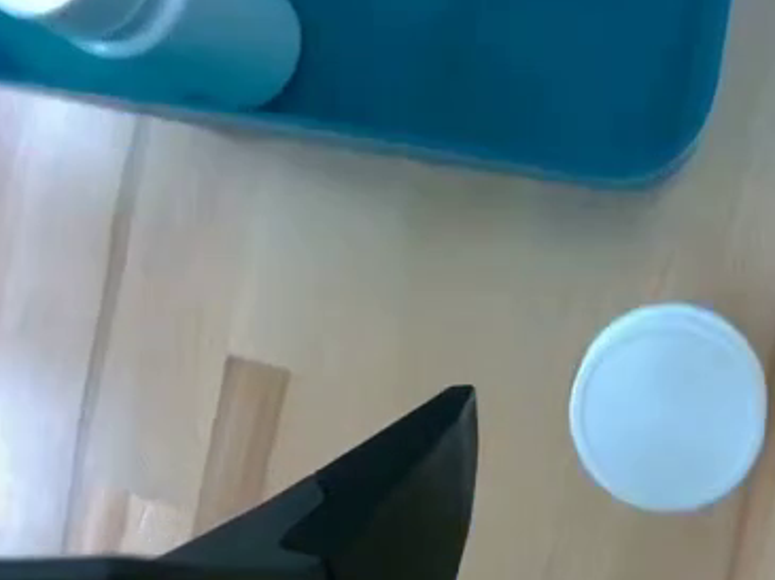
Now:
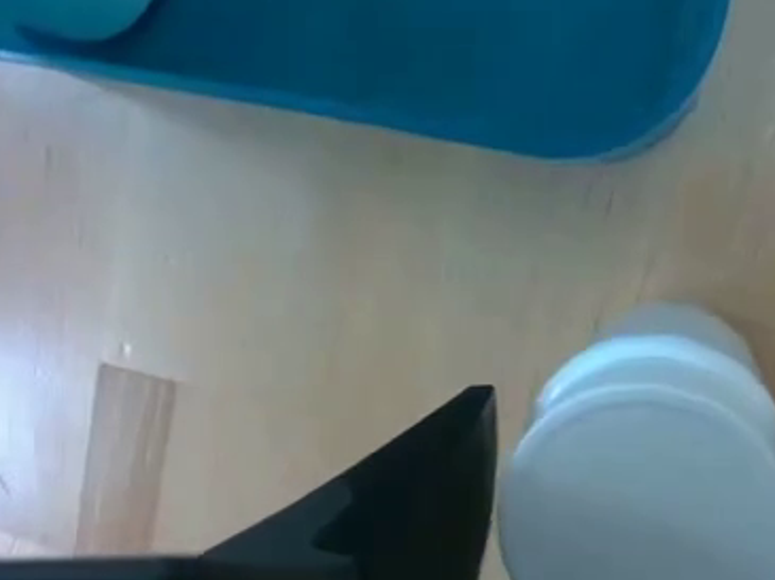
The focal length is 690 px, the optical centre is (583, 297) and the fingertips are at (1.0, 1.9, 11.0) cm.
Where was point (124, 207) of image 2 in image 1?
[255, 234]
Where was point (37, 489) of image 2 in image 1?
[169, 457]
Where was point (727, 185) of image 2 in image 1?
[717, 217]
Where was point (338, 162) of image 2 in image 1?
[424, 199]
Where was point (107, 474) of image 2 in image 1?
[227, 444]
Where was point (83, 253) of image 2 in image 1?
[220, 270]
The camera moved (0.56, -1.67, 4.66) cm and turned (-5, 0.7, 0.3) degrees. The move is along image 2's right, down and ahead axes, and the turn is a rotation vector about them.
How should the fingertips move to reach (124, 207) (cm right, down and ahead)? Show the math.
Match in image 1: (255, 234)
Lens distortion: small
Corrected for the turn = (255, 234) rotated by (5, -0.7, -0.3) degrees = (240, 174)
Shift in x = 240 - 124 = 116 px
Pixels from centre = 240 - 583 = -343 px
Depth = (focal length × move right - pixels from centre × move ahead) / shift = (690 × 0.56 - (-343) × 4.66) / 116 = (386.4 - (-1598.38)) / 116 = 1984.78 / 116 = 17.1 cm
Right of the camera ≈ -11.5 cm
Down from the camera ≈ -2.3 cm
From the fingertips = (right, down, depth) - fingertips = (-11.5, -2.3, 17.1) - (1.0, 1.9, 11.0) = (-12.5, -4.2, 6.1) cm
Is that point where the fingertips would close? no
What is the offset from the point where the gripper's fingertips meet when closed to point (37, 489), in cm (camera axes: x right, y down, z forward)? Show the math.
Match in image 1: (169, 457)
Lens distortion: small
Corrected for the turn = (169, 457) rotated by (5, -0.7, -0.3) degrees = (165, 398)
Shift in x = 165 - 37 = 128 px
Pixels from centre = 165 - 583 = -418 px
Depth = (focal length × move right - pixels from centre × move ahead) / shift = (690 × 0.56 - (-418) × 4.66) / 128 = (386.4 - (-1947.88)) / 128 = 2334.28 / 128 = 18.2 cm
Right of the camera ≈ -14.6 cm
Down from the camera ≈ 5.2 cm
From the fingertips = (right, down, depth) - fingertips = (-14.6, 5.2, 18.2) - (1.0, 1.9, 11.0) = (-15.6, 3.3, 7.2) cm
Is that point where the fingertips would close? no
